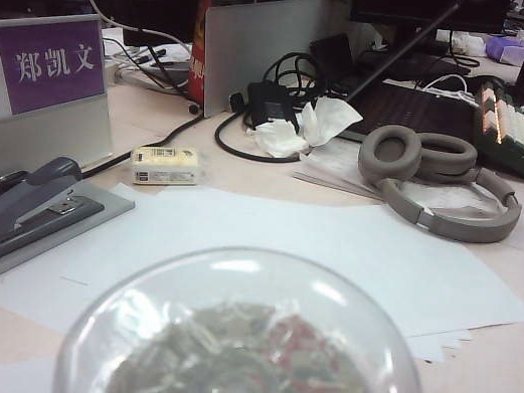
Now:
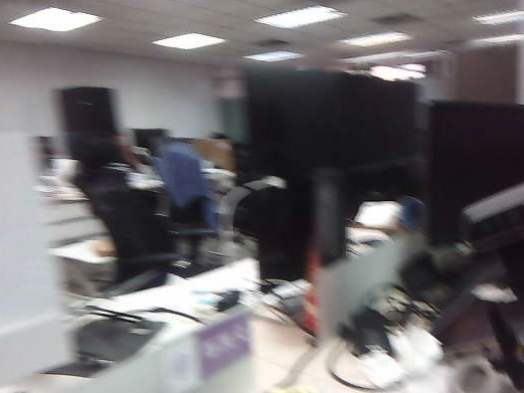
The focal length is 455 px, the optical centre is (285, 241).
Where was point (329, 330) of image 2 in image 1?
[220, 100]
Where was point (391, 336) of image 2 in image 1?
[295, 108]
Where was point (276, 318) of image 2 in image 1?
[150, 82]
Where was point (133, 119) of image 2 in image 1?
out of view
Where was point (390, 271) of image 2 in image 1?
[302, 39]
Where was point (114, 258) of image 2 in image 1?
out of view
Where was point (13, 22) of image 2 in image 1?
out of view
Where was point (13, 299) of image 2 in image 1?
out of view
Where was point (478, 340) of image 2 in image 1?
[392, 119]
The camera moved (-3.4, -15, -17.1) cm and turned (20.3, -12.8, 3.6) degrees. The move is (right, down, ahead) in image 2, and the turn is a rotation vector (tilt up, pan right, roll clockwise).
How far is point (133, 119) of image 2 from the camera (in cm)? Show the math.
In image 1: out of view, so can't triangulate
Depth by eye ≈ 578.1 cm
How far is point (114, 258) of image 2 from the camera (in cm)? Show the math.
In image 1: out of view, so can't triangulate
Depth by eye ≈ 205.0 cm
